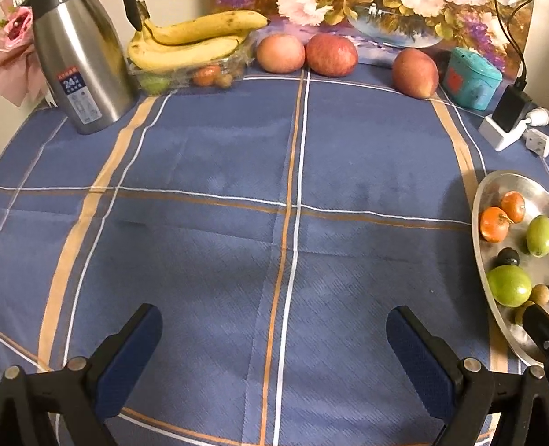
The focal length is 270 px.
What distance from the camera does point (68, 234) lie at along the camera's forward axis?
0.242m

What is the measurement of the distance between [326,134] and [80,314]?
0.322 meters

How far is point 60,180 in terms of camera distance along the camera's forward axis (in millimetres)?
286

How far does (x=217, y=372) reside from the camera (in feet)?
0.583

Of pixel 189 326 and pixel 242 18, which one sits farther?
pixel 242 18

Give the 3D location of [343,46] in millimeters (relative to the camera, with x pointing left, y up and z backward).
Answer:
(-100, 255, -322)

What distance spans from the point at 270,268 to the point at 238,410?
118 millimetres

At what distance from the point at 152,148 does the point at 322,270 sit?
24.1 centimetres

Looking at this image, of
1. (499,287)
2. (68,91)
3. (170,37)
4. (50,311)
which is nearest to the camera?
(499,287)

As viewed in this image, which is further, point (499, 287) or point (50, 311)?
point (50, 311)

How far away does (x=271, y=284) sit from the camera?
21.3 centimetres

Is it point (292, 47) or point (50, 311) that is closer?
point (50, 311)

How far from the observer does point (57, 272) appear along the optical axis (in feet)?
0.718

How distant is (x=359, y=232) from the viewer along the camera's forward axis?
0.233 metres

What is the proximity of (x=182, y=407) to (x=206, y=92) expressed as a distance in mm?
382

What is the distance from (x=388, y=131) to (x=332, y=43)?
6.29 inches

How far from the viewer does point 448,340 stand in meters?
0.179

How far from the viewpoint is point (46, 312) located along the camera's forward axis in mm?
196

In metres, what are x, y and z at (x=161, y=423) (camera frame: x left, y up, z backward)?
(0.087, -0.156, -0.154)

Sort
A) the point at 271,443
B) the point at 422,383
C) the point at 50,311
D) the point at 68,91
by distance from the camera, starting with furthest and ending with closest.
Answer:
the point at 68,91, the point at 50,311, the point at 271,443, the point at 422,383

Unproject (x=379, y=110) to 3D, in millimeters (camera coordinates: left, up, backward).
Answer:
(-139, 150, -318)

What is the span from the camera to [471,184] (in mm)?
255
